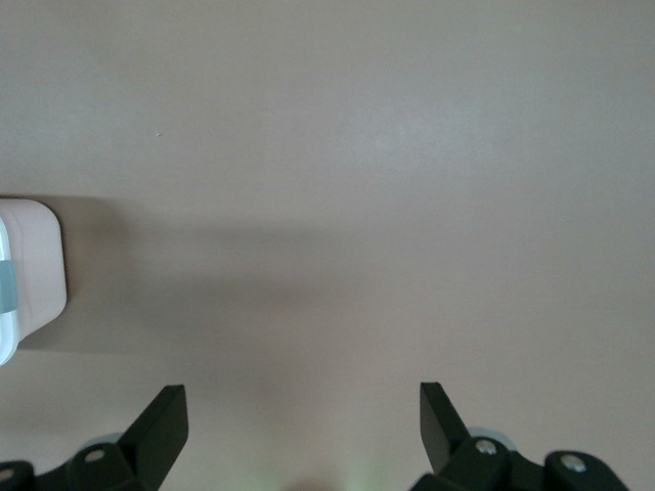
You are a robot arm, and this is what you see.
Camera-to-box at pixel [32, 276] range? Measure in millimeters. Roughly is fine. 527 mm
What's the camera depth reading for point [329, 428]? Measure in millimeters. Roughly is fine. 661 mm
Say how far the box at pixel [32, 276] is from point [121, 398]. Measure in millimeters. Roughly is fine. 265 mm
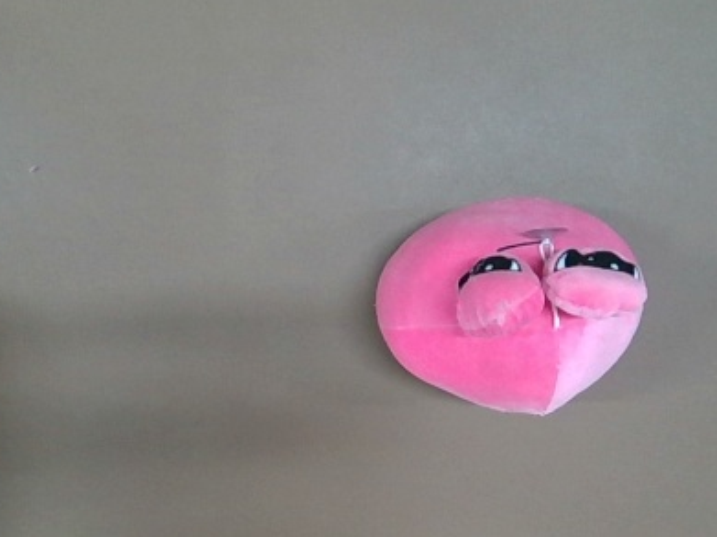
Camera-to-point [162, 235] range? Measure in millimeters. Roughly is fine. 591 mm
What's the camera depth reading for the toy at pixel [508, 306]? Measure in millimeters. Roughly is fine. 392 mm
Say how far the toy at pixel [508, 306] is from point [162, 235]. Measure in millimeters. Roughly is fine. 319 mm
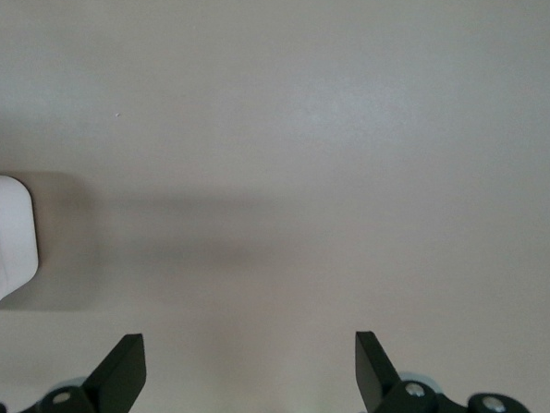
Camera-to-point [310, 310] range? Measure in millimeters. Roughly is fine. 636 mm
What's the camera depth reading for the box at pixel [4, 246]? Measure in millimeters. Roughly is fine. 524 mm
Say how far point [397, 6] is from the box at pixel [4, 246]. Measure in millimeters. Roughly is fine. 692 mm
